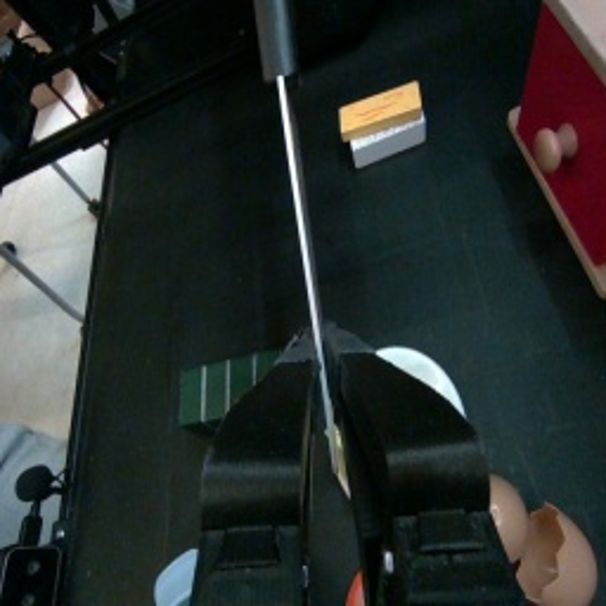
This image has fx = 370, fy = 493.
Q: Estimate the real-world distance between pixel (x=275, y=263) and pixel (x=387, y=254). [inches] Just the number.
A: 4.6
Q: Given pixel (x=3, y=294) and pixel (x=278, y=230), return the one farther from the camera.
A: pixel (x=3, y=294)
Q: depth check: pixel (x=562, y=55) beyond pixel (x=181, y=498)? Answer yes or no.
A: no
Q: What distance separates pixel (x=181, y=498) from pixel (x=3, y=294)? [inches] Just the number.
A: 70.6
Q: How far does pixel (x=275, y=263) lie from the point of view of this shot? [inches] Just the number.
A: 15.6
